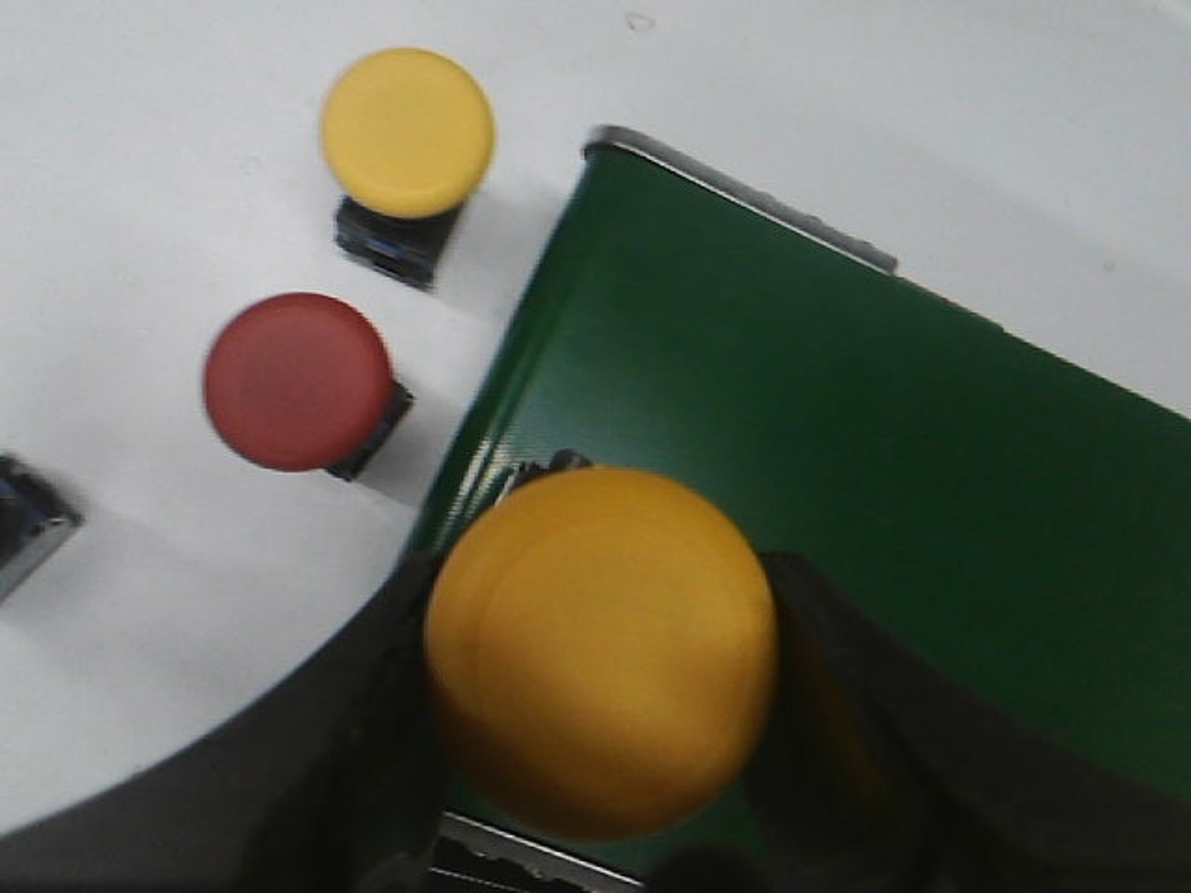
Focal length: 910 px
> Would the yellow button at pixel (406,116) make it through a 2in-wide passage?
Yes
> I'd like to know the width of the red button at pixel (300,371). Report lengths in inches. Digits only.
1.5
